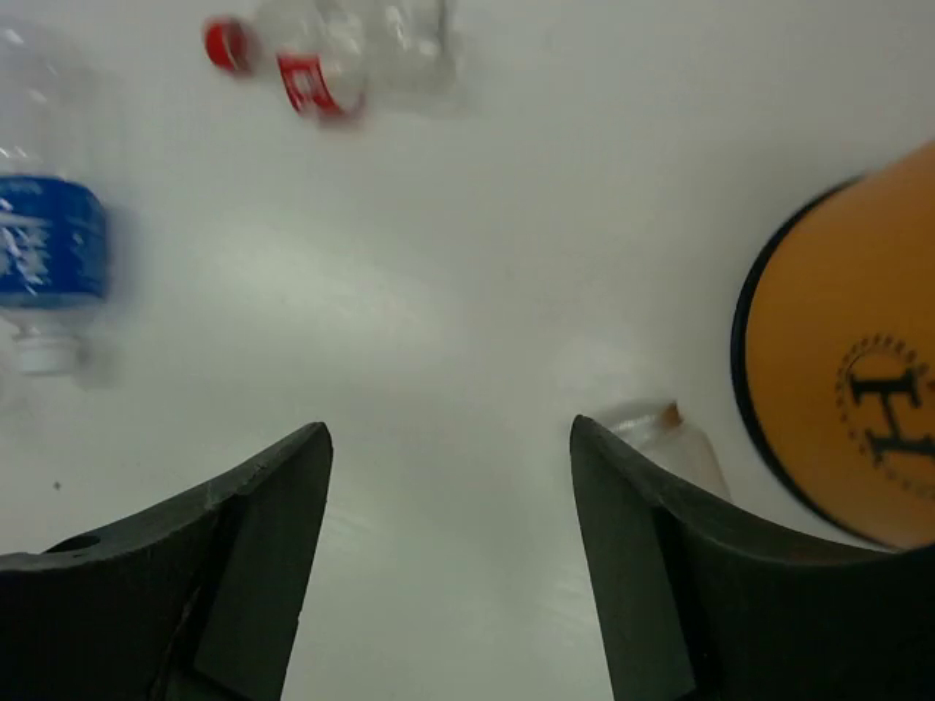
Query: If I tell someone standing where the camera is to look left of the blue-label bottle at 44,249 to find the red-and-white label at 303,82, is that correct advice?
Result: no
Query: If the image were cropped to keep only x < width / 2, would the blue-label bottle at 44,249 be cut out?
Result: no
